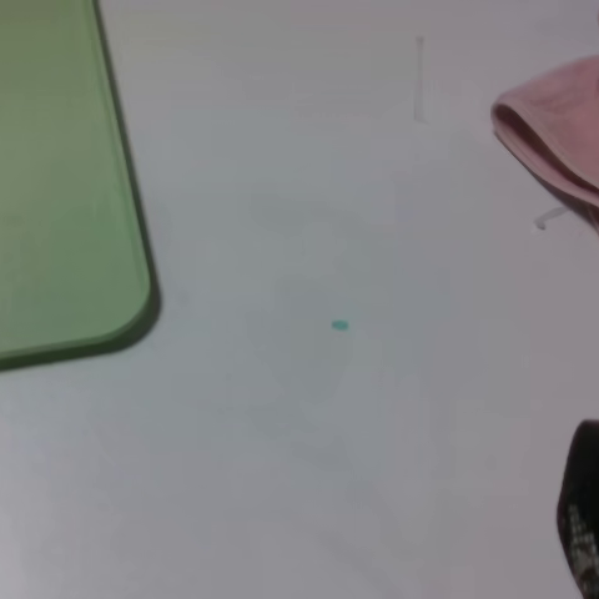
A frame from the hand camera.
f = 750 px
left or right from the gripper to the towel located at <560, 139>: right
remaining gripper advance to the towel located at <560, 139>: 346 millimetres
